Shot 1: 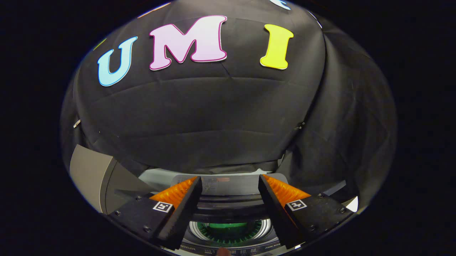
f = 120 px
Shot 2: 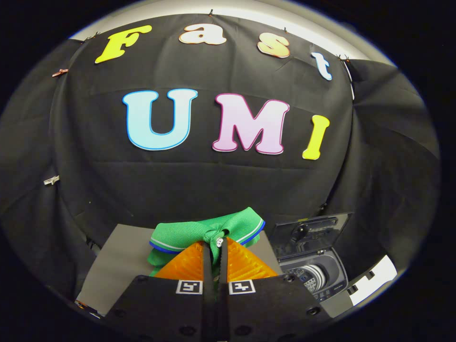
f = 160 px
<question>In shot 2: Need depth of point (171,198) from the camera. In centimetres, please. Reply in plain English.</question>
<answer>The estimated depth of point (171,198) from the camera is 75.1 cm.</answer>
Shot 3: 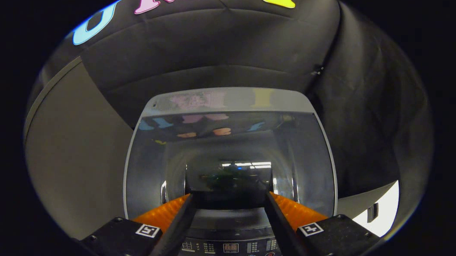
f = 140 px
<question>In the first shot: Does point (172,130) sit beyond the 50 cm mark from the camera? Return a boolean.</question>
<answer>true</answer>
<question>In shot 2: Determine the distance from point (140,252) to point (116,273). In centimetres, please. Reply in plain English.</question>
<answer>A straight line from point (140,252) to point (116,273) would be 8.4 cm long.</answer>
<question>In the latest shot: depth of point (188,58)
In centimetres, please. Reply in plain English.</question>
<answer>Point (188,58) sits 54.8 cm from the camera.</answer>
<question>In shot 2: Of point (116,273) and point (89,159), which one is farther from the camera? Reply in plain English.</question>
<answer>Comparing point (116,273) and point (89,159), the more distant object is point (89,159).</answer>
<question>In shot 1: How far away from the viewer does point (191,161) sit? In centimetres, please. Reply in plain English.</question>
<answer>In camera coordinates, point (191,161) has a depth of 86.2 cm.</answer>
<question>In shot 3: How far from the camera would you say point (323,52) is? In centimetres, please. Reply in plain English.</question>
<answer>From the lens, point (323,52) is about 51.3 cm away.</answer>
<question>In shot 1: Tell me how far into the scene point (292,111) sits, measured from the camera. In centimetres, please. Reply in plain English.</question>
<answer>The depth of point (292,111) is 62.9 cm.</answer>
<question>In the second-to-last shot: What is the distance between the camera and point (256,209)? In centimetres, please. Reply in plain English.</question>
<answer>Seen from the camera, point (256,209) lies at a depth of 88.7 cm.</answer>
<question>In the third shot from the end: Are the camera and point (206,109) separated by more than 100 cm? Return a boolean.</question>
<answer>false</answer>
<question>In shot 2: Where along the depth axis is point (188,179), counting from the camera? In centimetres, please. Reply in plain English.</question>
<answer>Measured from the camera, point (188,179) is 73.4 cm away.</answer>
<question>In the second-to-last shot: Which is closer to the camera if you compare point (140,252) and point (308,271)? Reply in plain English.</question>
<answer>Out of point (140,252) and point (308,271), closest to the camera is point (140,252).</answer>
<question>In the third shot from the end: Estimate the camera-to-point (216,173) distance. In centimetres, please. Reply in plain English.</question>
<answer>The camera is separated from point (216,173) by 104.9 cm.</answer>
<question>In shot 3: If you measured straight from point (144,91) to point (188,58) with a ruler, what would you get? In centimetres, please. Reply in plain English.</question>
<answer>The actual distance between point (144,91) and point (188,58) is close to 31.3 cm.</answer>
